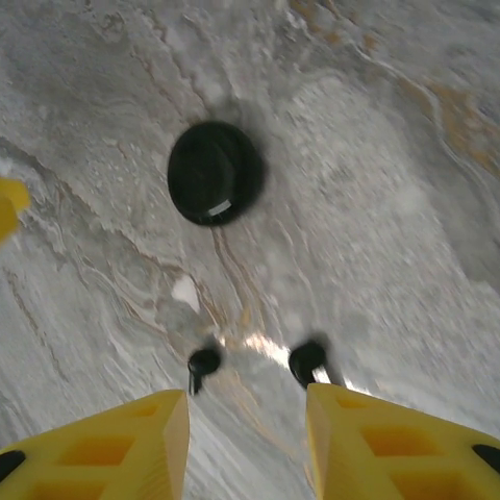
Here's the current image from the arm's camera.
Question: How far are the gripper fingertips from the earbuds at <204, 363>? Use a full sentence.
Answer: The earbuds at <204, 363> is located 12.4 cm from the end effector's fingertips.

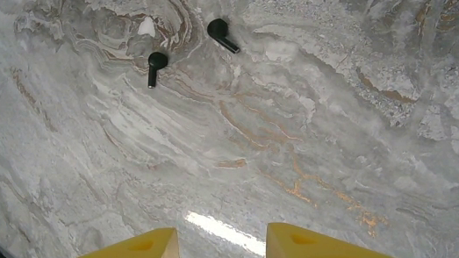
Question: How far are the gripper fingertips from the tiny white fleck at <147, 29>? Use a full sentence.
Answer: The tiny white fleck at <147, 29> is located 25.5 cm from the end effector's fingertips.

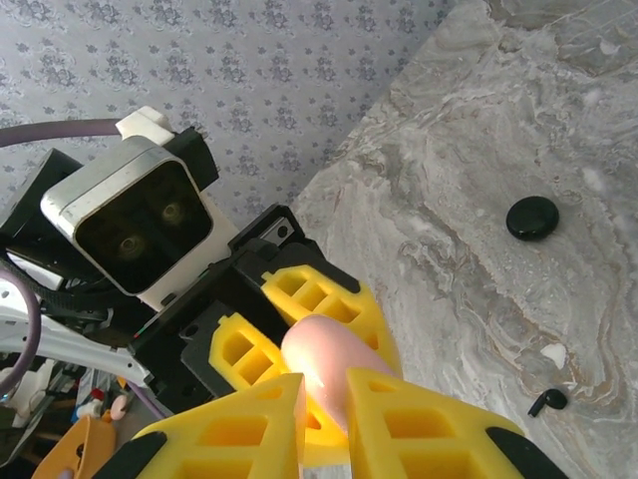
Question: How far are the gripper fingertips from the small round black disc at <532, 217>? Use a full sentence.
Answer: The small round black disc at <532, 217> is located 36.5 cm from the end effector's fingertips.

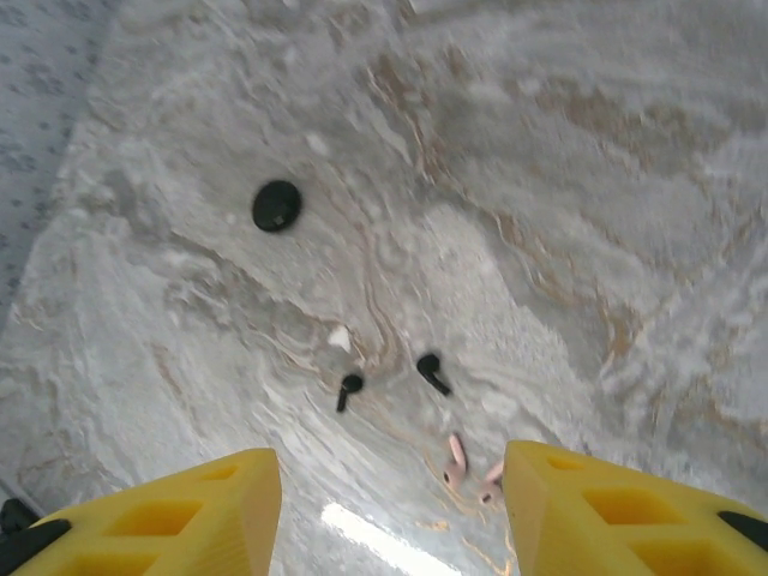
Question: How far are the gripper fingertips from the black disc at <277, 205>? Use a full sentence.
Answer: The black disc at <277, 205> is located 34.1 cm from the end effector's fingertips.

